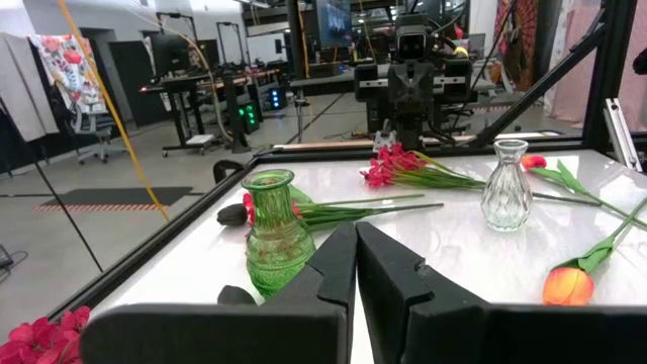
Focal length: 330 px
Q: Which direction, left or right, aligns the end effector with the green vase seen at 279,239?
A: left
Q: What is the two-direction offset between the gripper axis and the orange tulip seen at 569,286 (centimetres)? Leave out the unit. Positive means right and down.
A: 20.4, 12.6
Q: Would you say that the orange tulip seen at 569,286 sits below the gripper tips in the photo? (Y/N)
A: Y
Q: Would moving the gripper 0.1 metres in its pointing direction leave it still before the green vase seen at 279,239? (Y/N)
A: Y
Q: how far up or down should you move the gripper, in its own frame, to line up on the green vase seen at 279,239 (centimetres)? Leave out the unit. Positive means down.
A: 9.7
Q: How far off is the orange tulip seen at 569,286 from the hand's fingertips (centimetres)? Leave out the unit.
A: 27.9
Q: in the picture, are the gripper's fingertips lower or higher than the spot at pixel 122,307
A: higher
